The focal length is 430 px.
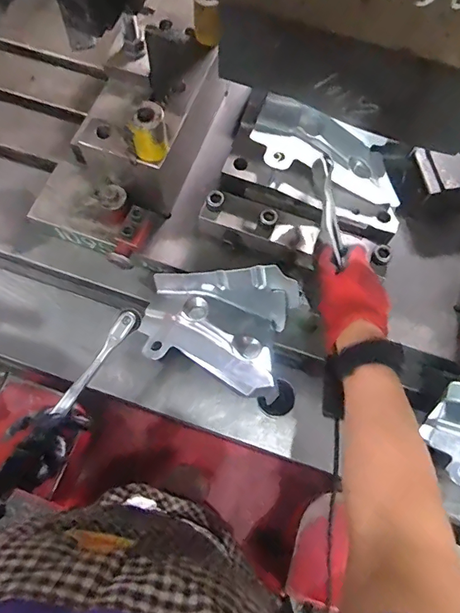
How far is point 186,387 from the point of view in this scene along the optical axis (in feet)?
1.885

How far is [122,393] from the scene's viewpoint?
56.9 centimetres

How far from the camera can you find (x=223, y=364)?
52.7 centimetres

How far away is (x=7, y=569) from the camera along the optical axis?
24.5cm

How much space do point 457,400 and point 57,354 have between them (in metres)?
0.518

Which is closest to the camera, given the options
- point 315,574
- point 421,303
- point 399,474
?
point 399,474

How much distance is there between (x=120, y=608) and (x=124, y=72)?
0.688 meters

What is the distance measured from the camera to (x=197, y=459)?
60.0 cm

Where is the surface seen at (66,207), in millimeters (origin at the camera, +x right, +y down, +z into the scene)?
(-229, -139, 605)

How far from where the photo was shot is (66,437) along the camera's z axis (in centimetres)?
51.5

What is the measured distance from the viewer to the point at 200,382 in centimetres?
57.5

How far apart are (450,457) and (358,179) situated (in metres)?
0.357

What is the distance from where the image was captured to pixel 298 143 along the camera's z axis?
556 mm

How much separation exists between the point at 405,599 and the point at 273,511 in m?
0.314

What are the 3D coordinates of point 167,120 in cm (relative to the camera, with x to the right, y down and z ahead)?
(-7.6, -22.7, 52.6)

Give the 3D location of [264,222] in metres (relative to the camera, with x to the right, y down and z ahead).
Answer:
(0.045, -0.109, 0.559)

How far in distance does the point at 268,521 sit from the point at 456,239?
19.23 inches

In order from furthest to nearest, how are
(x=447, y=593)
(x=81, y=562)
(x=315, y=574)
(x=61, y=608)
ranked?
1. (x=315, y=574)
2. (x=447, y=593)
3. (x=81, y=562)
4. (x=61, y=608)

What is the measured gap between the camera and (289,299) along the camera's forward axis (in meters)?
0.555

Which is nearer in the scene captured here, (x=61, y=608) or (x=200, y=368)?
(x=61, y=608)

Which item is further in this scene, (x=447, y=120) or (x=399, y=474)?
(x=447, y=120)

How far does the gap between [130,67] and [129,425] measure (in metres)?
0.536

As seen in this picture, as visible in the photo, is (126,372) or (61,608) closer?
(61,608)
